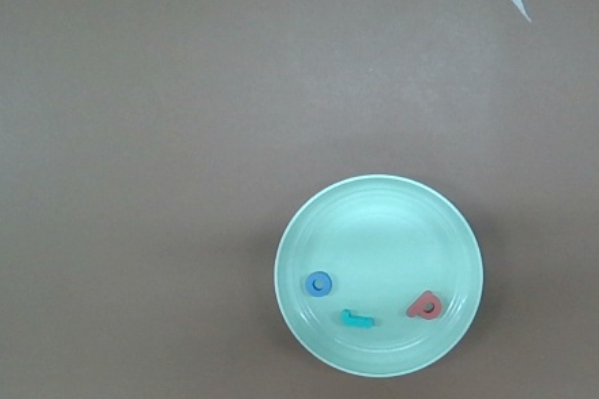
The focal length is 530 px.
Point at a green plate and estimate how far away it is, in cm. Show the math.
Pixel: (388, 241)
Edges: (275, 275), (482, 275)
Apparent size = 482 - 275 = 207 px
Real size ≈ 19.6 cm
Distance from the camera = focal length * real size / apparent size = 530 * 19.6 / 207 = 50.2 cm
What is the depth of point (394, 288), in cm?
52.4
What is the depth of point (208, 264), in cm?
52.8
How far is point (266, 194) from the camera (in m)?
0.513
